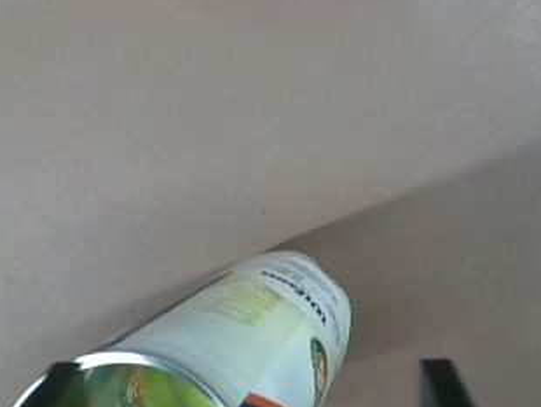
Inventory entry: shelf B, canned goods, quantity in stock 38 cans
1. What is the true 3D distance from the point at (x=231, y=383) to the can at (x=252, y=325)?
40 millimeters.
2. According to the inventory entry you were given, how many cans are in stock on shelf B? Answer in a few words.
38 cans
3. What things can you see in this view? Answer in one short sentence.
I can see a pale printed can on a plain greyish-brown surface and two dark gripper tips at the bottom.
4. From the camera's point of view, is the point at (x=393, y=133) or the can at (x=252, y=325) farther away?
The point at (x=393, y=133).
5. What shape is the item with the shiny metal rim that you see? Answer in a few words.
A cylinder with rounded ends
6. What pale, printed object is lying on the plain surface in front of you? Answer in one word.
Can
